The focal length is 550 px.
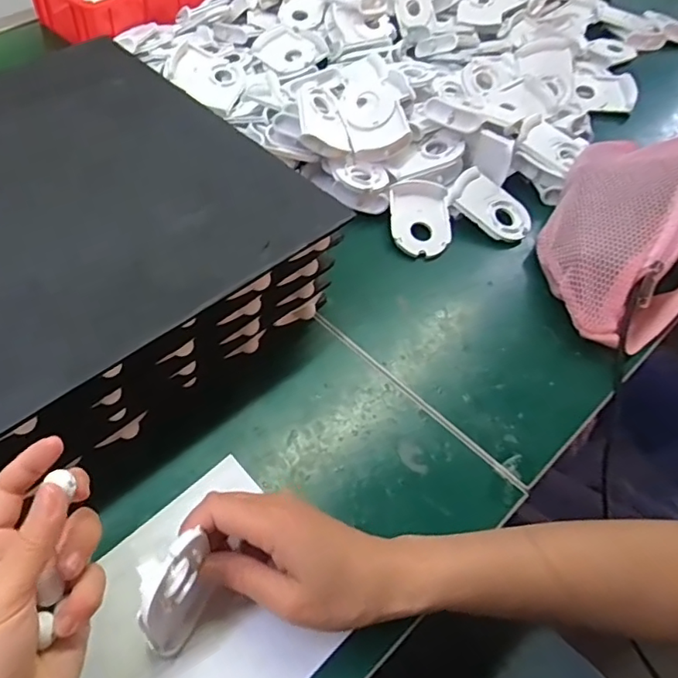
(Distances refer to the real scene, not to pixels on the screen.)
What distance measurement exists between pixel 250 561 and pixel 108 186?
28.2 centimetres

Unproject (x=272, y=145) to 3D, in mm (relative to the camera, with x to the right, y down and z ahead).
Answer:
(-70, -198, 550)

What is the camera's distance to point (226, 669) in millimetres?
319

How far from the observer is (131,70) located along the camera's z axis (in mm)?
494

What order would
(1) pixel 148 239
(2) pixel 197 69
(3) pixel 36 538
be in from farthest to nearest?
(2) pixel 197 69 → (1) pixel 148 239 → (3) pixel 36 538

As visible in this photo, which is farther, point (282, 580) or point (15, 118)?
point (15, 118)

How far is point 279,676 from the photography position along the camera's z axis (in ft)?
1.046

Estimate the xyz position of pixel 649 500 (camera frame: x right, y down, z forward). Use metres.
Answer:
(0.499, 0.265, 1.039)

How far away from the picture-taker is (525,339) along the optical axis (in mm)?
505

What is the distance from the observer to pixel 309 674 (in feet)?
1.052

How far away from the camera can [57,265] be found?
0.344 metres

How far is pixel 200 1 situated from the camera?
2.338 feet

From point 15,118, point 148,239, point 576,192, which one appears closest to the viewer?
point 148,239

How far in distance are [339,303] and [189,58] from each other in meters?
0.372

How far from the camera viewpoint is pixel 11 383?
292 millimetres

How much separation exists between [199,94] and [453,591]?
56.0cm

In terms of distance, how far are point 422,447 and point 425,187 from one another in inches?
10.63

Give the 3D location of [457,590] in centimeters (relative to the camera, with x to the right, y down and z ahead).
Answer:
(6.3, 14.2, 33.7)

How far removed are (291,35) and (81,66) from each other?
290mm

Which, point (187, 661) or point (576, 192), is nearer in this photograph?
point (187, 661)

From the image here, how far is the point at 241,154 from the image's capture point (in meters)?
0.440

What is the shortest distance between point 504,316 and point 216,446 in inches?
10.96

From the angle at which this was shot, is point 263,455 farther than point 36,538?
Yes
